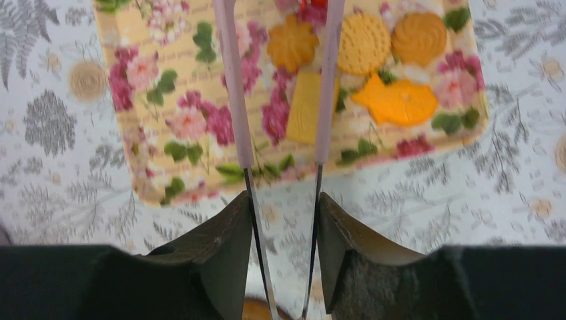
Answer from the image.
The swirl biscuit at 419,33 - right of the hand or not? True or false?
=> true
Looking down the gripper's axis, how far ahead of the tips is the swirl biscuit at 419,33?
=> It's 5.1 inches.
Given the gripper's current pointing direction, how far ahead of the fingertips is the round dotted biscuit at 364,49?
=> 5.0 inches in the pointing direction.
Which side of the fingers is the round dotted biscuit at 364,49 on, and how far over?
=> Just about 2.4 inches to the right.
